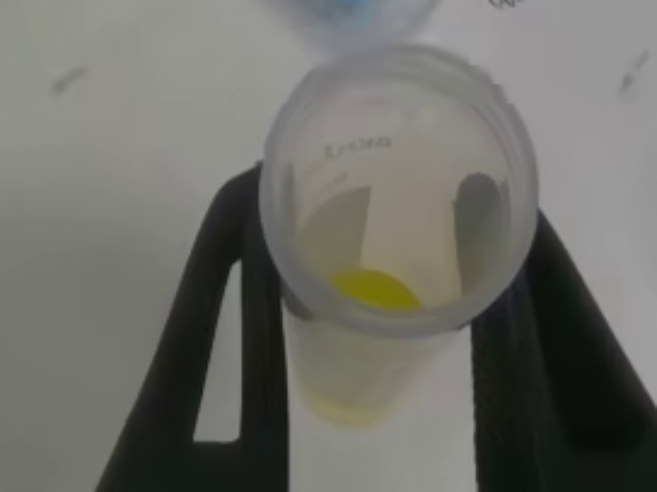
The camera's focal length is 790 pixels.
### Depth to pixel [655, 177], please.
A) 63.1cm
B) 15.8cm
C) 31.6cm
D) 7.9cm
C) 31.6cm

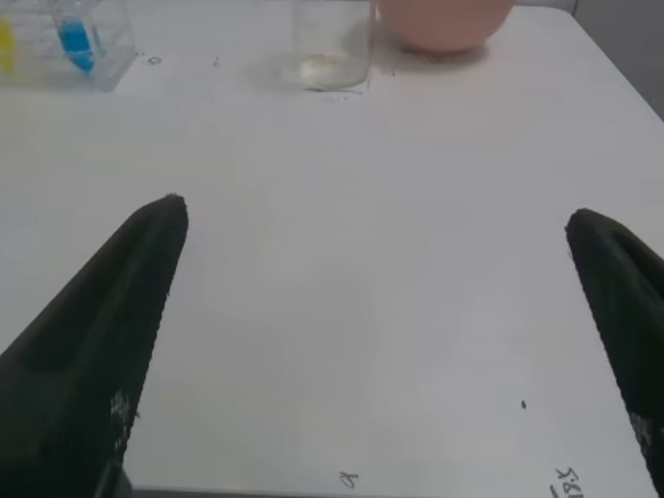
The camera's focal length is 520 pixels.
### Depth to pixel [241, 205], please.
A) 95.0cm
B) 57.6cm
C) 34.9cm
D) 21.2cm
C) 34.9cm

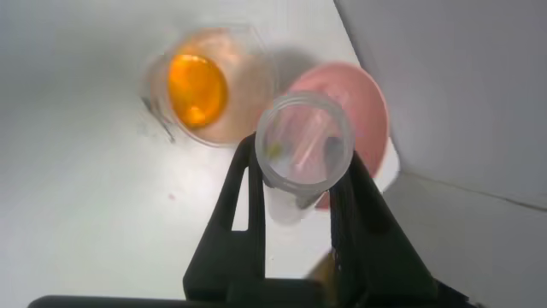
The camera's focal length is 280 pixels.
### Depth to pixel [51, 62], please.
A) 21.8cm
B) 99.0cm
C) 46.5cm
A) 21.8cm

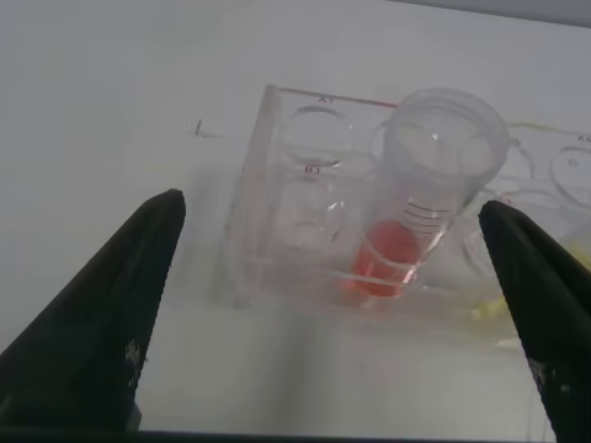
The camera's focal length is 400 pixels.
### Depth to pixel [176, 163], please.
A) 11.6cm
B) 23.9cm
B) 23.9cm

